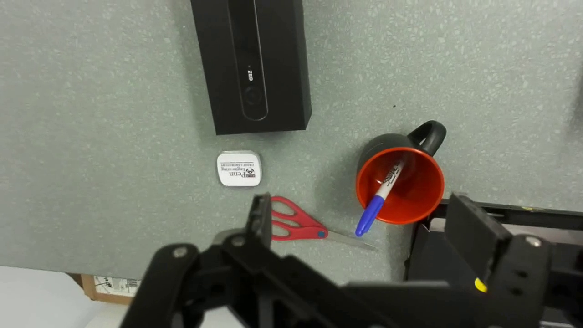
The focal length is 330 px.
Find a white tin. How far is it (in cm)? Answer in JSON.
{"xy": [239, 169], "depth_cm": 45.8}
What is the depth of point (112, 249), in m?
0.570
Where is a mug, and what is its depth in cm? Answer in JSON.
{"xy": [419, 198], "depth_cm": 38.3}
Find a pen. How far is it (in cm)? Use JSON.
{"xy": [379, 195], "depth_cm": 36.5}
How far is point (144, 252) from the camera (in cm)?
56.1
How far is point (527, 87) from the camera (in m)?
0.378
